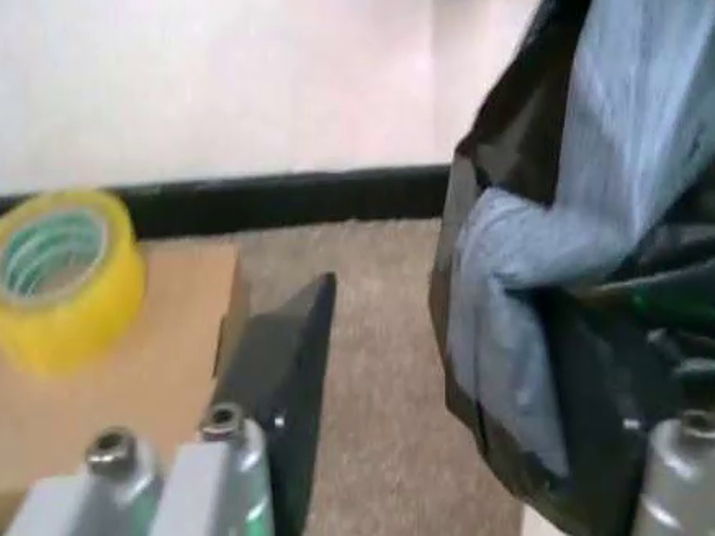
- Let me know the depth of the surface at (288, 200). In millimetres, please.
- Approximately 562 millimetres.
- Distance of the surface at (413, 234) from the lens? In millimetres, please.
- Roughly 566 millimetres from the viewpoint.
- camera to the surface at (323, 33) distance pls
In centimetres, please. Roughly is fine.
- The surface at (323, 33) sits about 48 centimetres away.
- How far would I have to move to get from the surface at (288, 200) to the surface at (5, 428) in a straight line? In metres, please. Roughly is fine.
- Straight line: 0.29 metres.
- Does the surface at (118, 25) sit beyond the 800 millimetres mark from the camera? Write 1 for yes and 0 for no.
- 0
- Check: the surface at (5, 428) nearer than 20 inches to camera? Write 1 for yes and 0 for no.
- 1
